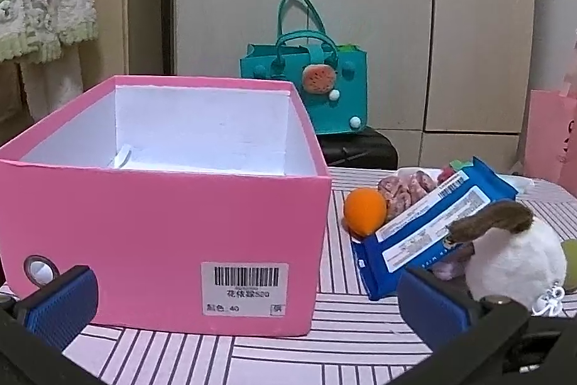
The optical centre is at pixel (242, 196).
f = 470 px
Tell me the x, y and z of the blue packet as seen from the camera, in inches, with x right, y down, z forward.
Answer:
5.6, 2.1, 13.3
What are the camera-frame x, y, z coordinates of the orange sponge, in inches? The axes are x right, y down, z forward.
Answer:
4.3, 1.8, 16.0
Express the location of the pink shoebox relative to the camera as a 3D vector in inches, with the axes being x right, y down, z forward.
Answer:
-1.8, 1.8, 10.3
